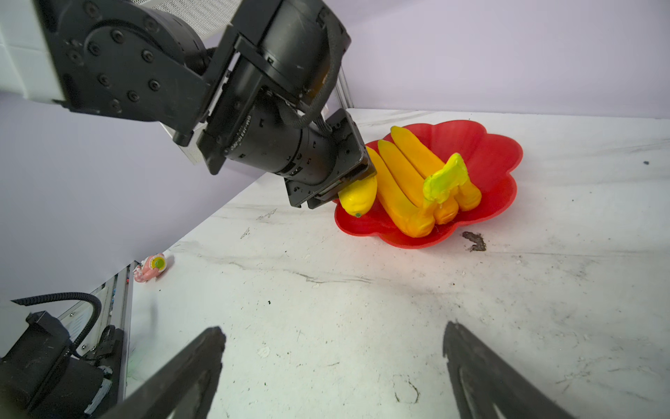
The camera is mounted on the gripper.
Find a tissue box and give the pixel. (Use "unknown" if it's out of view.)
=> unknown
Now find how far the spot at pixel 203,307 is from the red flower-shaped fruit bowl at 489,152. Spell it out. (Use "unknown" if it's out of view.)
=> forty-seven centimetres
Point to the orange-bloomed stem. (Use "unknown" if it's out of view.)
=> unknown
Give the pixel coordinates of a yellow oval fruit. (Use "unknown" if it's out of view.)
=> 358,197
